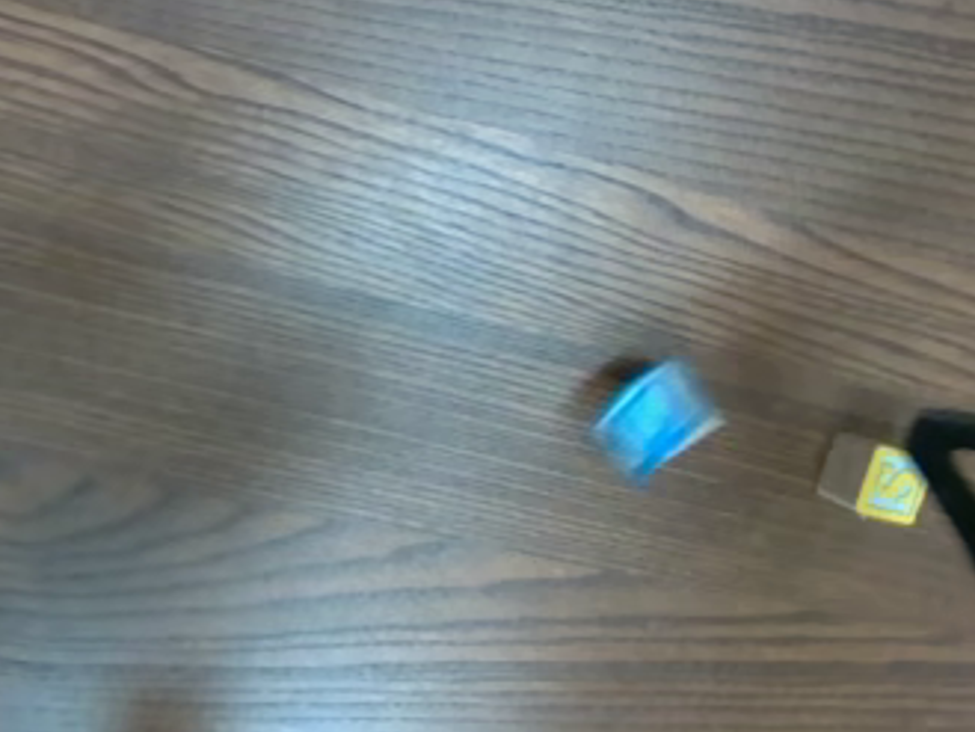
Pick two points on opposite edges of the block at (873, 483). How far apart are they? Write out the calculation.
True size ~ 3.1 cm
Opposite edges: (862, 516), (886, 446)
Size in the image = sqrt((886 - 862)**2 + (516 - 446)**2) = 74 px
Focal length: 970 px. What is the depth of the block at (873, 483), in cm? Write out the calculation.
Depth = focal length * true size / size in the image = 970 * 3.1 / 74 = 40.6 cm
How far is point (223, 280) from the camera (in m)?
0.363
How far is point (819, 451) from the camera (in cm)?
42.4
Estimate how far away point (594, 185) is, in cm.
38.3
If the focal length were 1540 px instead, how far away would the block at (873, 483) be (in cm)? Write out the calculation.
Depth = focal length * true size / size in the image = 1540 * 3.1 / 74 = 64.5 cm
